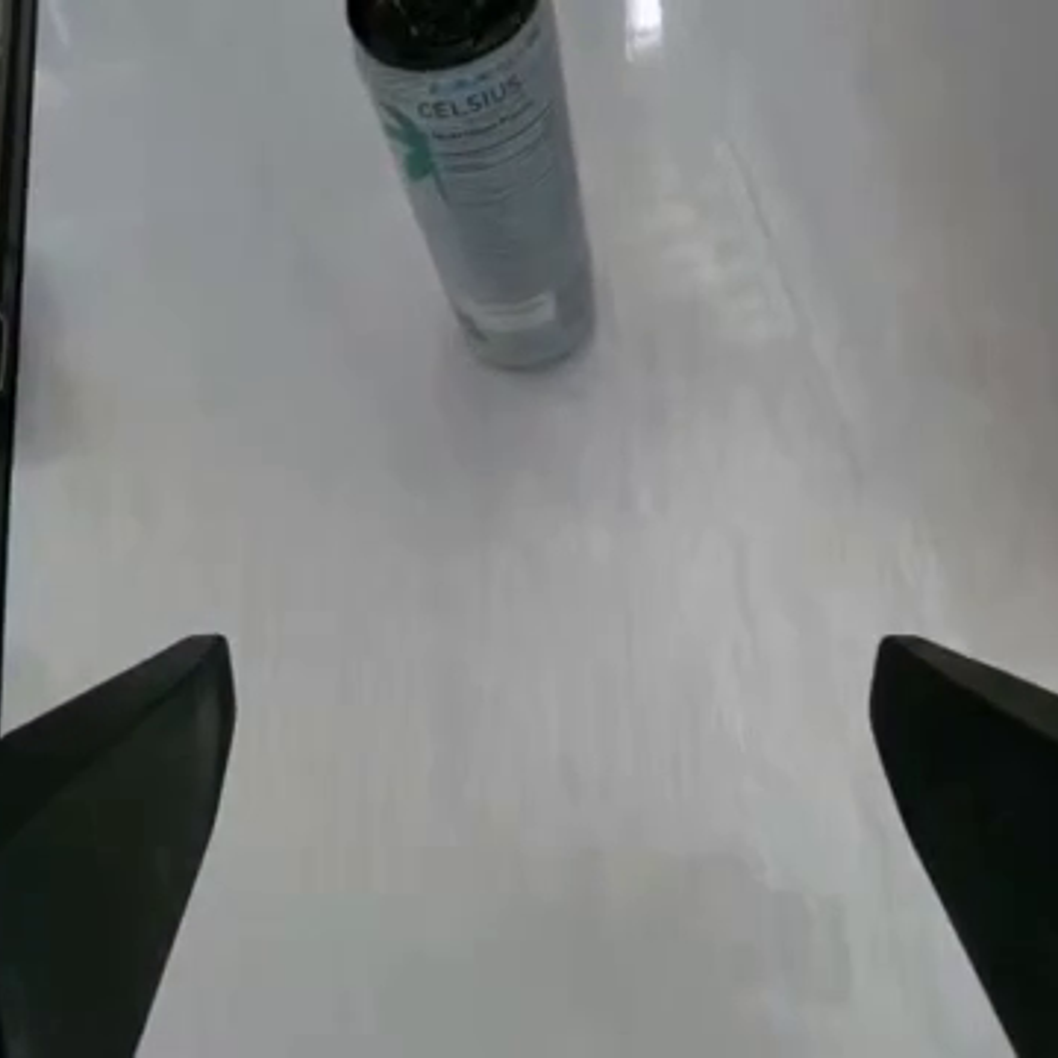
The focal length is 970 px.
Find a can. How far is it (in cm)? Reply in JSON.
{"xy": [456, 57], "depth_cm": 25.0}
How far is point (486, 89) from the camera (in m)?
0.26
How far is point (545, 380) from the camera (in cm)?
38.9
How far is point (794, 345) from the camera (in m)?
0.37
